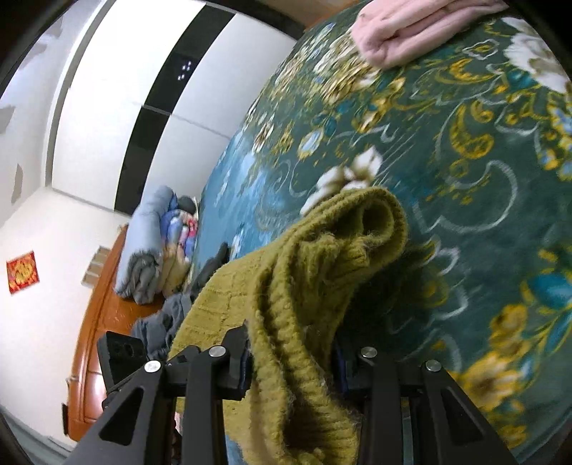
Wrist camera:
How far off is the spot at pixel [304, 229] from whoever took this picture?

About 0.096 meters.

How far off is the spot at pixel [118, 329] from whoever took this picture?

About 0.921 meters.

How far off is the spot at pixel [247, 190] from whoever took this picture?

About 0.635 meters.

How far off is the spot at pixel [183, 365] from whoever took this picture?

About 0.072 meters.

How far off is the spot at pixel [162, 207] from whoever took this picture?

About 1.243 meters.

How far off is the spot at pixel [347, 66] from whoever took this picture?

About 0.338 meters.

